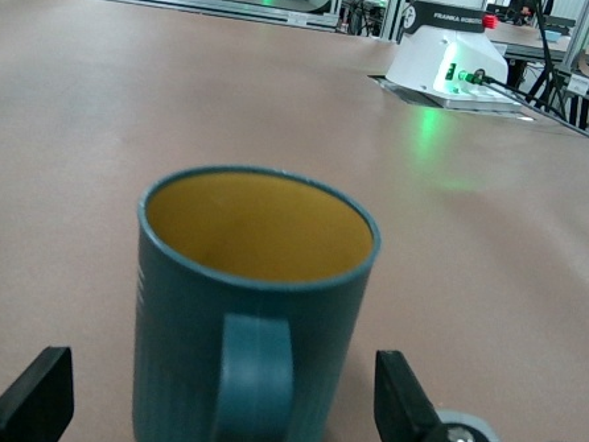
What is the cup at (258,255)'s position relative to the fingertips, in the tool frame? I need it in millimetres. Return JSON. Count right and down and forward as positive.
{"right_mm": 10, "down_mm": -21, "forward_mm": 48}
